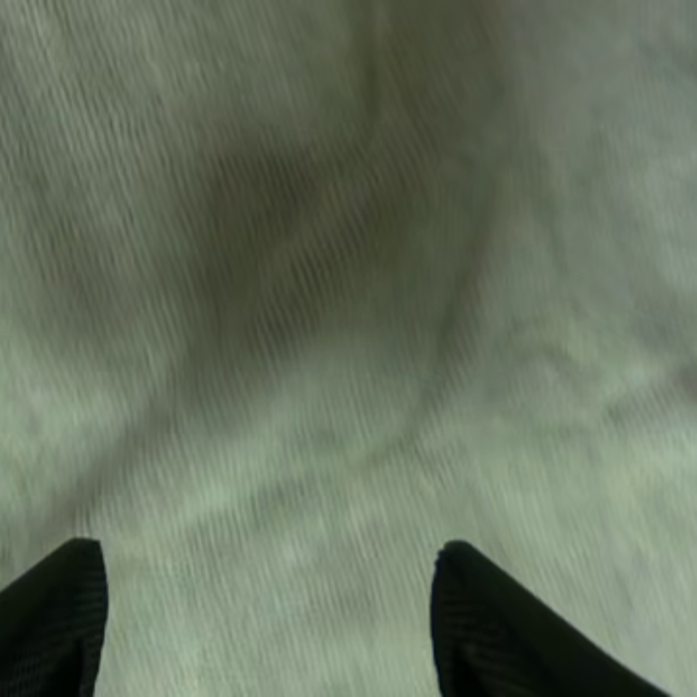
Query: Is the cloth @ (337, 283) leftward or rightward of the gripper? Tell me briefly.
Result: Right!
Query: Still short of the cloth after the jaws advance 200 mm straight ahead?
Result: No
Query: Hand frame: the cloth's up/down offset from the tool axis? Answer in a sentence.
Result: Shift 16 mm up to line up.
